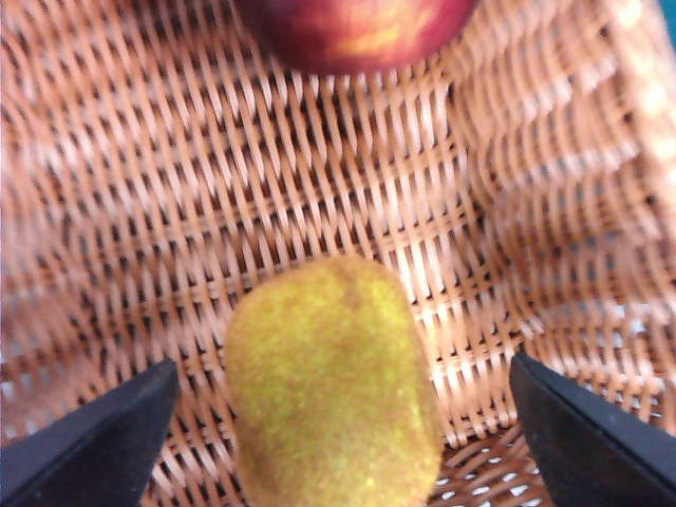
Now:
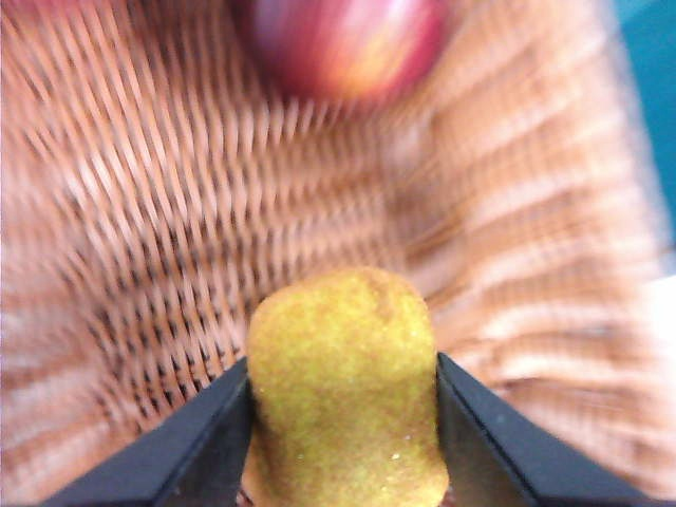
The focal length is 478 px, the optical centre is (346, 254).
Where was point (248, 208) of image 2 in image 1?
[249, 188]
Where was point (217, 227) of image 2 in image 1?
[214, 209]
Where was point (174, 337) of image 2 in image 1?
[166, 328]
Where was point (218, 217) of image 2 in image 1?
[215, 197]
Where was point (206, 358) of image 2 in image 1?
[202, 351]
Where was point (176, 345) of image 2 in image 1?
[168, 337]
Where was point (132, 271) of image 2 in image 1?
[118, 256]
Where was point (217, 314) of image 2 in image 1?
[214, 301]
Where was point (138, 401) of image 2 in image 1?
hidden
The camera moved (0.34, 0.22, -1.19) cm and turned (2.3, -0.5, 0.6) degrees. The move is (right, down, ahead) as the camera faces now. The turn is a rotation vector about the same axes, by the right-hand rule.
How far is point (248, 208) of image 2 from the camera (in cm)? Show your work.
Same point in image 1: (249, 188)
Lens distortion: small
Without the rotation = (249, 188) rotated by (-2.3, 0.5, -0.6) degrees = (253, 209)
Shift in x = 253 - 248 = 5 px, too small to triangulate
Depth by eye ≈ 18.1 cm
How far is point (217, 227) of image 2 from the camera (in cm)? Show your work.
Same point in image 1: (214, 209)
Lens distortion: small
Without the rotation = (214, 209) rotated by (-2.3, 0.5, -0.6) degrees = (218, 230)
Shift in y = 230 - 227 = 3 px, too small to triangulate
Depth by eye ≈ 18.0 cm
